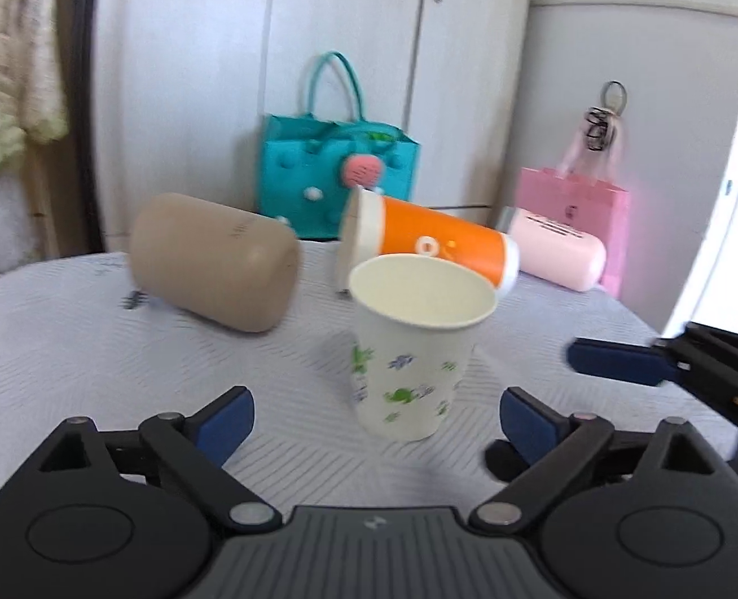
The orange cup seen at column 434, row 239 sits 296 millimetres from the camera.
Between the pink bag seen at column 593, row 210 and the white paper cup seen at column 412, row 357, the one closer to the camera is the white paper cup.
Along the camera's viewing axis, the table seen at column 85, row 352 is 223 millimetres out.
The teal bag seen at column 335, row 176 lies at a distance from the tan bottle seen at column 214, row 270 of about 523 millimetres.
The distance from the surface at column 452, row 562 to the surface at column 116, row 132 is 880 millimetres.
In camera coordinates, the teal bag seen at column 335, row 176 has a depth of 719 millimetres.
